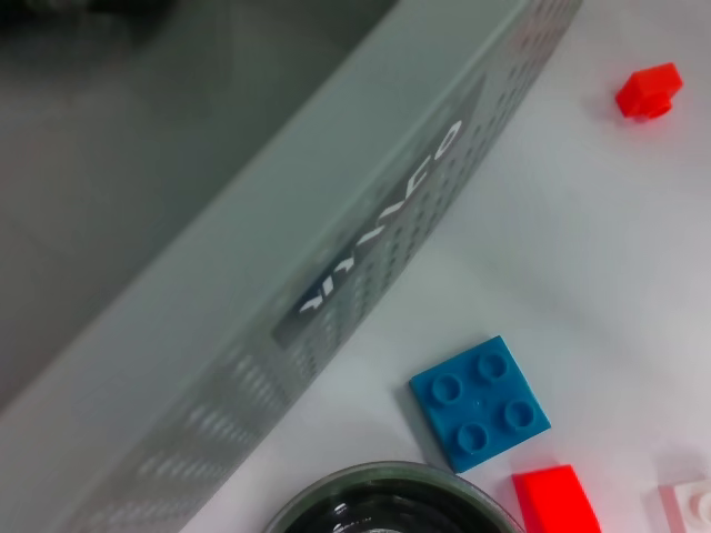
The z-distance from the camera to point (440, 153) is twelve centimetres.
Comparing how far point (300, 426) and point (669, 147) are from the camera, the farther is point (669, 147).
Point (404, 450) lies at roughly twenty-one centimetres from the camera.
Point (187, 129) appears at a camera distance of twenty-three centimetres.
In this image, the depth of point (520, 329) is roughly twenty-two centimetres.
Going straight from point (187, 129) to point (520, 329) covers thirteen centimetres.
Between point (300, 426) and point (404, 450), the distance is three centimetres.
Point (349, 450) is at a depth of twenty-one centimetres.
